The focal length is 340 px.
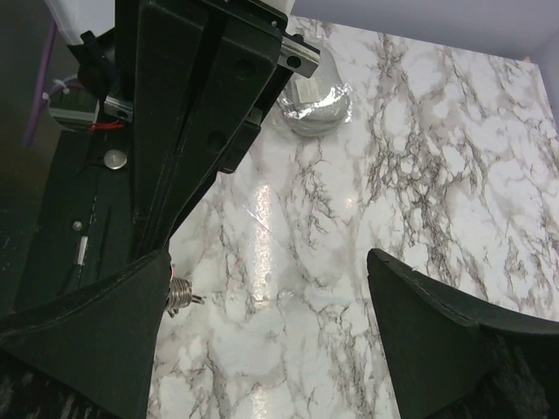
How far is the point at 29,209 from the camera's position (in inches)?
16.89

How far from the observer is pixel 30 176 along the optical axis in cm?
44.2

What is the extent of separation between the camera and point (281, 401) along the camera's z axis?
0.415 metres

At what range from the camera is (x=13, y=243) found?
1.353 feet

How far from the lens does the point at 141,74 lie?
124 millimetres

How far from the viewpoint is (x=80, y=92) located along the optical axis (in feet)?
1.632

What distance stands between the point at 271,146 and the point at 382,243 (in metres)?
0.224

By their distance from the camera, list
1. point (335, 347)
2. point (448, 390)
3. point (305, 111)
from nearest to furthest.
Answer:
point (448, 390) → point (335, 347) → point (305, 111)

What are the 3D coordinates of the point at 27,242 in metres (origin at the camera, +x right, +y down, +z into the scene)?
(-0.312, 0.038, 0.416)

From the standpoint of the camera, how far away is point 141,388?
11.4cm

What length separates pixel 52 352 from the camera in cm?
7.1

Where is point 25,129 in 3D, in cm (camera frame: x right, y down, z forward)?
(-34.9, -11.1, 46.1)

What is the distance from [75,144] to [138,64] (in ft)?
1.373

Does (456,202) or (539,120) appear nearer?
(456,202)

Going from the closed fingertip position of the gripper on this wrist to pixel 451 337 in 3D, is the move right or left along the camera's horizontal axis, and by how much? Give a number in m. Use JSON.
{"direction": "right", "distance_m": 0.043}

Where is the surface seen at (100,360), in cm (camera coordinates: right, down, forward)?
(-4.8, 4.0, 9.0)

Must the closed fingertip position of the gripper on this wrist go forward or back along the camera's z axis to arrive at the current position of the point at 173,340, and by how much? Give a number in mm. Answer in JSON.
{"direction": "forward", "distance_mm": 265}

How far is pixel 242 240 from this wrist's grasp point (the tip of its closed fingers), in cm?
32.8

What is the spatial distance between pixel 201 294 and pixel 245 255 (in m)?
0.077

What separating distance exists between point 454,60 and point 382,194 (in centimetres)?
36.3

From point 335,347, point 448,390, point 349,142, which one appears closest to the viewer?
point 448,390

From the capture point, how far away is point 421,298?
9.0cm

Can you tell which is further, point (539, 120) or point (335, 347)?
point (539, 120)

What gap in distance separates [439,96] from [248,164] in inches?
15.66

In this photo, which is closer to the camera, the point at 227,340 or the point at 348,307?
the point at 227,340

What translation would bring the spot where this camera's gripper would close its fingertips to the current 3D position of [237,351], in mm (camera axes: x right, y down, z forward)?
(-49, 154, 275)

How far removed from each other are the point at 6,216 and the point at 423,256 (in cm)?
56.9
